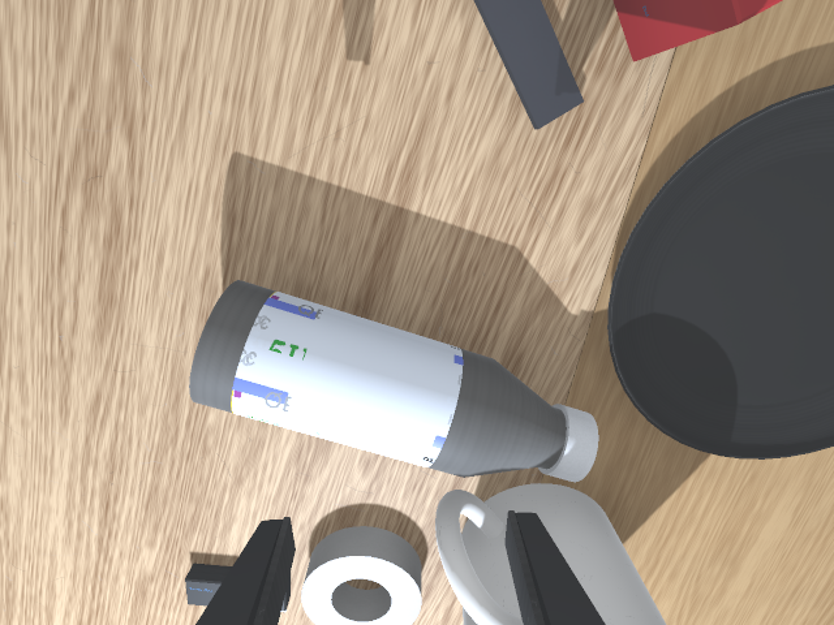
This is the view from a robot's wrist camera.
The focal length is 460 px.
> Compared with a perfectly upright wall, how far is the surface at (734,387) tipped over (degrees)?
90
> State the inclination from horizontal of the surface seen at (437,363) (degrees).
66
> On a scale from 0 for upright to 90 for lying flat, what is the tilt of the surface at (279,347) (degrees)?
51
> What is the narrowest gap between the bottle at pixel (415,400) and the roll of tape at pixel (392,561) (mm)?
74
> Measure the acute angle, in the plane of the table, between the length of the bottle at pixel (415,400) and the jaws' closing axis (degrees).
19
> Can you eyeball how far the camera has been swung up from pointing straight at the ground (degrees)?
21
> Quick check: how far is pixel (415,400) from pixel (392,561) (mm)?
118
